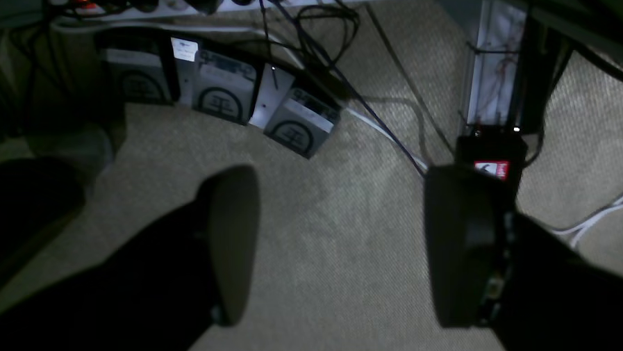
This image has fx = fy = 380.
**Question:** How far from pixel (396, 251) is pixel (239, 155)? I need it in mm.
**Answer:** 372mm.

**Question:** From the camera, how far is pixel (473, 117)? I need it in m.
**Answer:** 0.598m.

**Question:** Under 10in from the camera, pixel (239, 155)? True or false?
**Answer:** False.

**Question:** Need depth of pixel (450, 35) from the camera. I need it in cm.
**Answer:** 56.6cm.

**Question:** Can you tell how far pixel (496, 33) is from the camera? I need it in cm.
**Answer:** 52.3cm.

